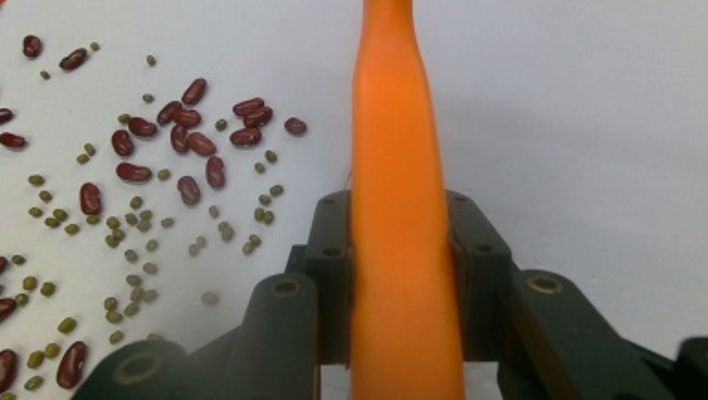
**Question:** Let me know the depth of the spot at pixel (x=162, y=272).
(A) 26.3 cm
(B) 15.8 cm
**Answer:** B

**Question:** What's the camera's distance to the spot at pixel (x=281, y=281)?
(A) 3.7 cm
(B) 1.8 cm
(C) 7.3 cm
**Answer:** C

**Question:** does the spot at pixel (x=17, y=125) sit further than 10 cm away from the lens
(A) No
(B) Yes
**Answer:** B

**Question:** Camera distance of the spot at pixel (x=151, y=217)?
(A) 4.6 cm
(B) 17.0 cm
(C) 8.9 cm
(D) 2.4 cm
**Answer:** B

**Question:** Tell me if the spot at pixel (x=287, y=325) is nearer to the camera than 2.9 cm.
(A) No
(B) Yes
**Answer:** A

